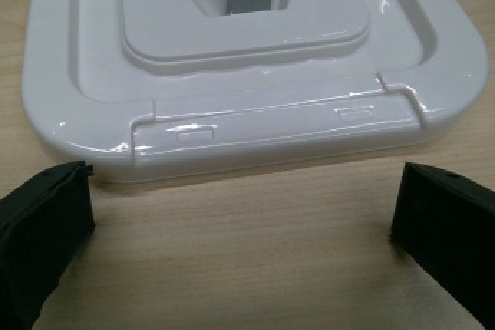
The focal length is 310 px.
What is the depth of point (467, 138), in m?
0.12
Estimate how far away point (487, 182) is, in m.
0.11
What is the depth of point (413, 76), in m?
0.11
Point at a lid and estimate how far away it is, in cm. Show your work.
Pixel: (253, 78)
Opposite edges: (22, 83), (484, 83)
Span in pixels = 484 - 22 = 462 px
Real span ≈ 16.4 cm
Depth = focal length × real span / span in pixels = 310 × 16.4 / 462 = 11.0 cm
